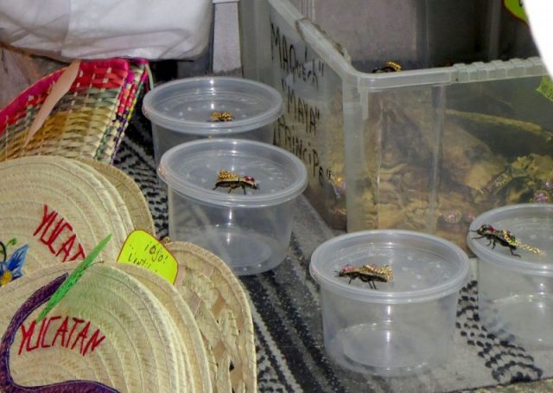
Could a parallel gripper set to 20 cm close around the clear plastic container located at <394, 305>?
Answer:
yes
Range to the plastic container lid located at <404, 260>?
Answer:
106 cm
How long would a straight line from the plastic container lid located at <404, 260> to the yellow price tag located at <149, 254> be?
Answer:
24 cm
